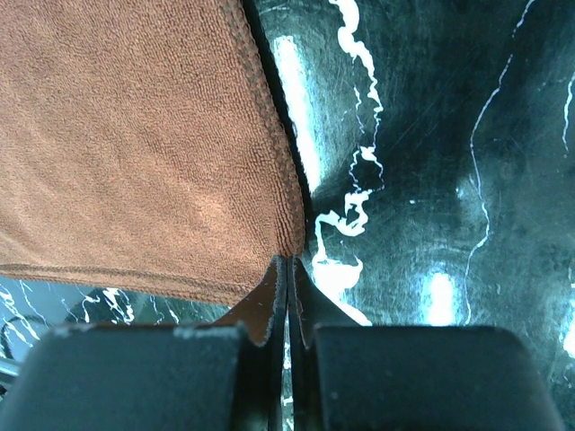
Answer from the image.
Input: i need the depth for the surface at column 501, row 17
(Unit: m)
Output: About 0.091 metres.
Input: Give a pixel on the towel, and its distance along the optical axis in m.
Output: column 134, row 153, 0.161 metres
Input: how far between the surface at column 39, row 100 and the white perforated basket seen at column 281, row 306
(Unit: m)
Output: I can't see the white perforated basket here.
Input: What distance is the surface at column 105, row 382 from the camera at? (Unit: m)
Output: About 0.031 metres.
